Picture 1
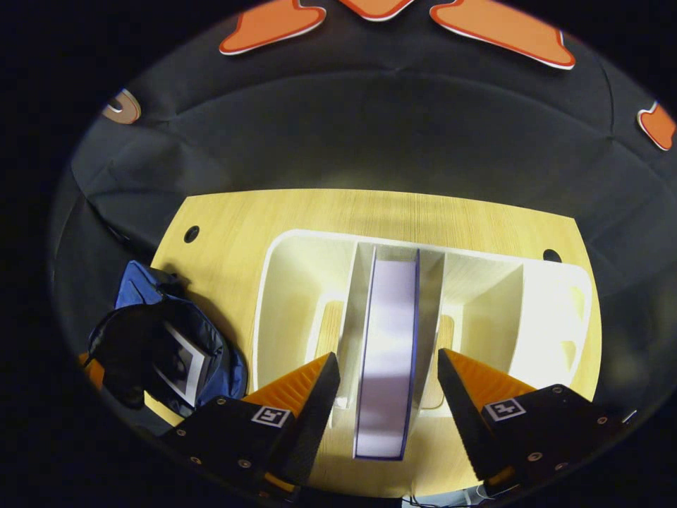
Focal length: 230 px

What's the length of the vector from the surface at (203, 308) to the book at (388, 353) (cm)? That's roughly 44.0 centimetres.
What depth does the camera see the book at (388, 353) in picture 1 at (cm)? Roughly 11.1 centimetres.
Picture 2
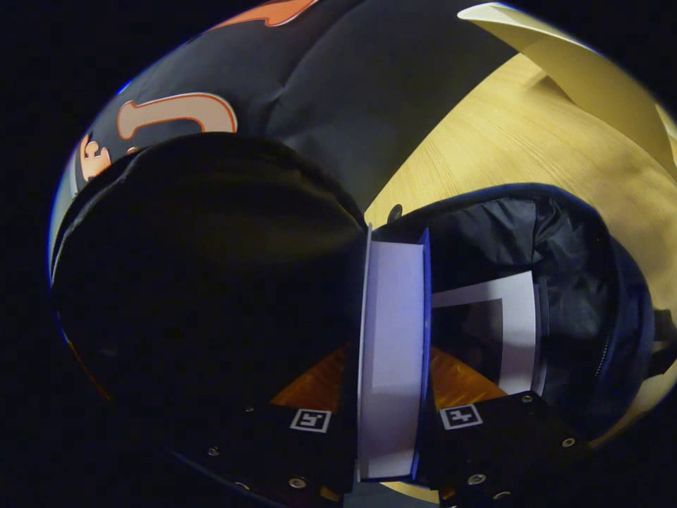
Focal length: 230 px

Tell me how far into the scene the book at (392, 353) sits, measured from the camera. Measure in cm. Depth: 10.6 centimetres.
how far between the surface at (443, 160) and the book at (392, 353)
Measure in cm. I'd say 37.4 centimetres.
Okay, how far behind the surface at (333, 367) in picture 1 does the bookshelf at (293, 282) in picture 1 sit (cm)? Approximately 15.6 centimetres.
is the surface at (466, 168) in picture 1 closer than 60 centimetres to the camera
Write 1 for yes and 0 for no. 1
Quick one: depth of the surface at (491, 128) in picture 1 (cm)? Looks like 20.1 centimetres.
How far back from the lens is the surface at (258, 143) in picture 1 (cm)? Maybe 33.1 centimetres.
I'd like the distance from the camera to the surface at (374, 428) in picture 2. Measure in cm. Its depth is about 8.4 centimetres.
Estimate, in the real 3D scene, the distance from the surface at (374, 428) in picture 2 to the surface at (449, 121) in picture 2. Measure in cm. Roughly 51.8 centimetres.
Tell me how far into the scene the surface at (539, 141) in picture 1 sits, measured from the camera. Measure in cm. Close to 17.9 centimetres.
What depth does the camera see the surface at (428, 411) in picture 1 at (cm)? I'd say 24.3 centimetres.
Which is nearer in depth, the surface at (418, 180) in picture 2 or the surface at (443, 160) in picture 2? the surface at (443, 160) in picture 2
